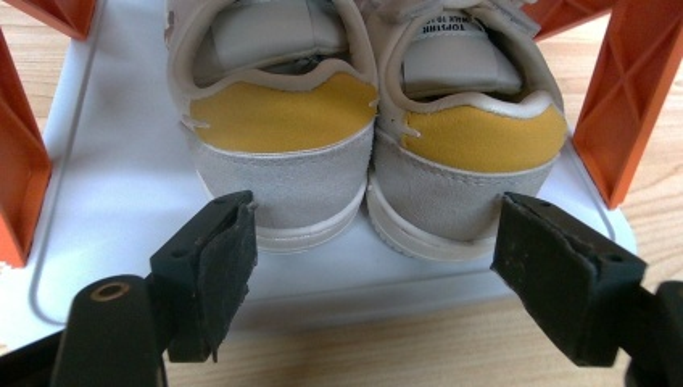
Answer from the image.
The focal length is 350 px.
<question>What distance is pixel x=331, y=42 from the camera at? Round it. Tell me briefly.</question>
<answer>Roughly 9 centimeters.</answer>
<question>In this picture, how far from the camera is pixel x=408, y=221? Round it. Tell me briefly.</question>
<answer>It's roughly 11 centimeters from the lens.</answer>
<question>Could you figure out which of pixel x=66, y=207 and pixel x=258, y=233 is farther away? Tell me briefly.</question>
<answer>Pixel x=66, y=207 is the farther one.</answer>
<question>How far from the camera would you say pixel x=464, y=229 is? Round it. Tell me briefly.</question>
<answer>10 centimeters or so.</answer>
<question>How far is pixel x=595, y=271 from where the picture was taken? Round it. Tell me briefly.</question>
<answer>7 centimeters, roughly.</answer>
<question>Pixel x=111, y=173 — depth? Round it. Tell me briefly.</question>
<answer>Maybe 14 centimeters.</answer>
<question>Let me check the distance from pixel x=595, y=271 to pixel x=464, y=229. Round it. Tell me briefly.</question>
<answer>Roughly 4 centimeters in a straight line.</answer>
